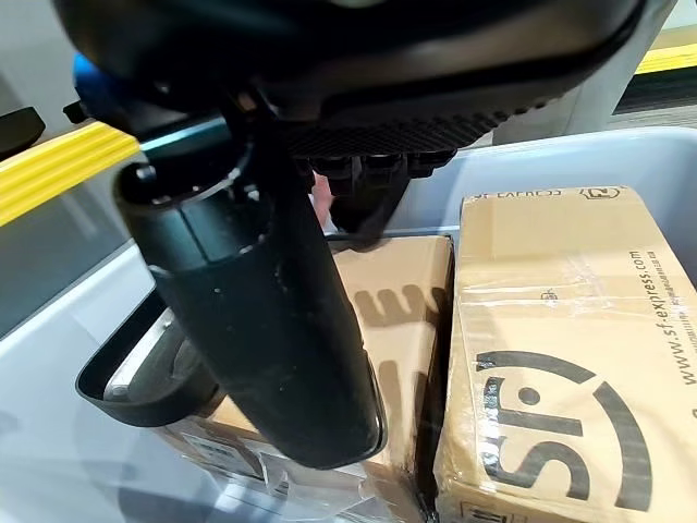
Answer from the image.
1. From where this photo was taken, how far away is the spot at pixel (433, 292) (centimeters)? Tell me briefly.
The spot at pixel (433, 292) lies at roughly 26.1 cm from the camera.
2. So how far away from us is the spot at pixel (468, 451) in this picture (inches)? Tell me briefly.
From the lens, the spot at pixel (468, 451) is about 6.1 in away.
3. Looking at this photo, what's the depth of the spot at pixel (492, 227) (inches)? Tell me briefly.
The camera is separated from the spot at pixel (492, 227) by 10.0 in.
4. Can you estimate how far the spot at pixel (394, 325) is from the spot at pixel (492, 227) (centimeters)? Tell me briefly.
The spot at pixel (492, 227) and the spot at pixel (394, 325) are 10.7 cm apart.
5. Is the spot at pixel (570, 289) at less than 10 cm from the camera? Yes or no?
no
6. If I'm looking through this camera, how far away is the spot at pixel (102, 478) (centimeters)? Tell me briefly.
In this image, the depth of the spot at pixel (102, 478) is roughly 29.5 cm.
